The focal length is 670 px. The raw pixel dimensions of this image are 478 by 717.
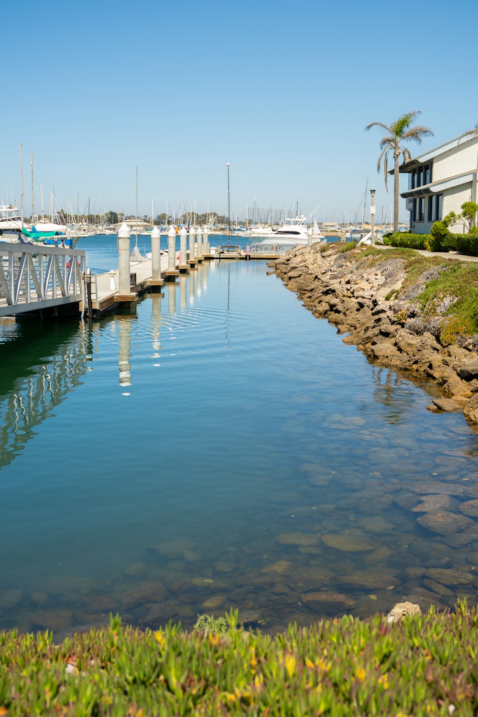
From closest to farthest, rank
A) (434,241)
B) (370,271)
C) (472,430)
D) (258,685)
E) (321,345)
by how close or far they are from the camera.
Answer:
(258,685)
(472,430)
(321,345)
(370,271)
(434,241)

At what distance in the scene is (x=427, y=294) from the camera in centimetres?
2220

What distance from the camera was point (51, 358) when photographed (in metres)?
19.7

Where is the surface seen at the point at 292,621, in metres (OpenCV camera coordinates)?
(0.52, 2.53, 6.42)

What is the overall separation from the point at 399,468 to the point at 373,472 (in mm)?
483

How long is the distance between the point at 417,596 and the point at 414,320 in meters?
15.2

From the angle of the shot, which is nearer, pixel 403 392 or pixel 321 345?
pixel 403 392

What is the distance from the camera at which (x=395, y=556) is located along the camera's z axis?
7820mm

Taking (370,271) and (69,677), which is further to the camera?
(370,271)

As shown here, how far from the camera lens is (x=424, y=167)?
54438 mm

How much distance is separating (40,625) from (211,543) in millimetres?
2333

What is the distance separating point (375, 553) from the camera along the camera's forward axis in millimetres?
7898

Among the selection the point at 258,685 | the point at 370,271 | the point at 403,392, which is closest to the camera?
the point at 258,685

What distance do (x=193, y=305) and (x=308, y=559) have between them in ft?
84.5

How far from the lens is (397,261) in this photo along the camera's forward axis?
31.5 m

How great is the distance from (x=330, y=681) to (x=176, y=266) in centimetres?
4995

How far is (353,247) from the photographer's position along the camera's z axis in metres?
50.3

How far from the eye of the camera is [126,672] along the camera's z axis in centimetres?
381

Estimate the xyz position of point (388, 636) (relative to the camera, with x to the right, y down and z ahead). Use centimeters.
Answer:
(92, 171, 409)

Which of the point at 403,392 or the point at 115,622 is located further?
the point at 403,392

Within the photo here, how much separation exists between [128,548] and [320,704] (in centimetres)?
495

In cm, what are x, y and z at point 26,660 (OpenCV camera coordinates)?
(-135, 192, 423)

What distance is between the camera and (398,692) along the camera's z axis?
356 cm
